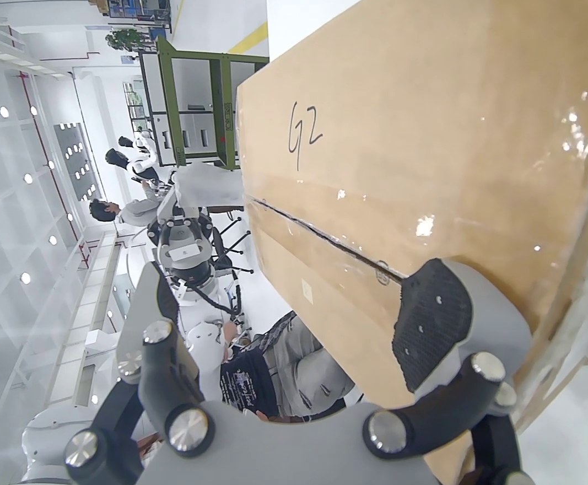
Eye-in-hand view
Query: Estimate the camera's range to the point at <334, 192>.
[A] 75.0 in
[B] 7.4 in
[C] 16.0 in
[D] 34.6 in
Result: B
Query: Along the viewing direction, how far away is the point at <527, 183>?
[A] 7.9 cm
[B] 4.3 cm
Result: A
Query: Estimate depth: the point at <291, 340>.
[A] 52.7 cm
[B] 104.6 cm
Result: B
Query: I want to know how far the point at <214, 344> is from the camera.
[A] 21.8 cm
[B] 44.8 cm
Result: B
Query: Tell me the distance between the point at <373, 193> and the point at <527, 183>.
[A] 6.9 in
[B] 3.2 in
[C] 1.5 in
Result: B
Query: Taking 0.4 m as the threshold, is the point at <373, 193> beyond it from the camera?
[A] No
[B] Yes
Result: A
